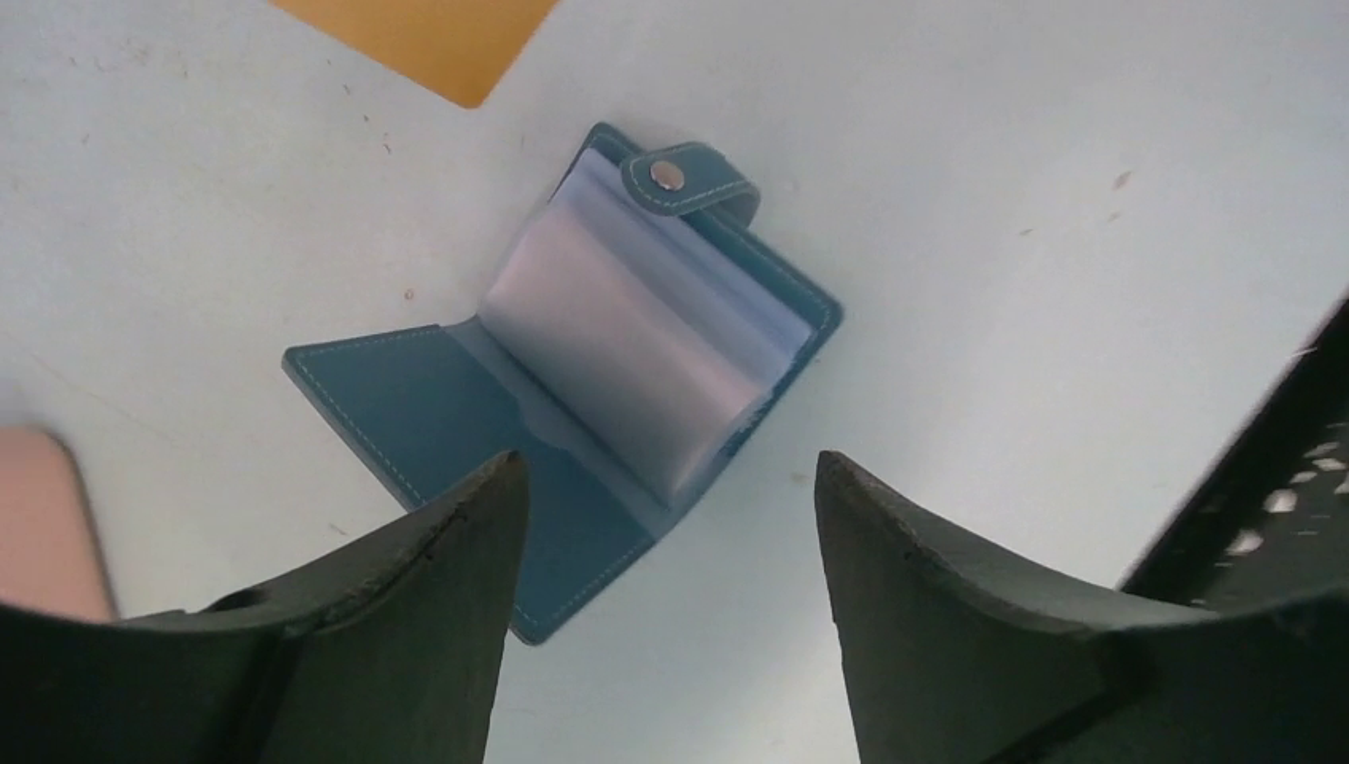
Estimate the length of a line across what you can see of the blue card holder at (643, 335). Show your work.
Actual size ≈ 13.1 cm
Edge pixels: (404, 505), (757, 196)
Apparent size = √((757 - 404)² + (505 - 196)²) = 469 px
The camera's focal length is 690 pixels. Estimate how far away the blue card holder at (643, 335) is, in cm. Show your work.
Depth = focal length × actual size / apparent size = 690 × 13.1 / 469 = 19.3 cm
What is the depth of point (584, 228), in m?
0.217
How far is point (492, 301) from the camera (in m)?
0.229
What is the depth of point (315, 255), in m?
0.278
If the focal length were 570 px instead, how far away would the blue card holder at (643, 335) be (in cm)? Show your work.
Depth = focal length × actual size / apparent size = 570 × 13.1 / 469 = 15.9 cm
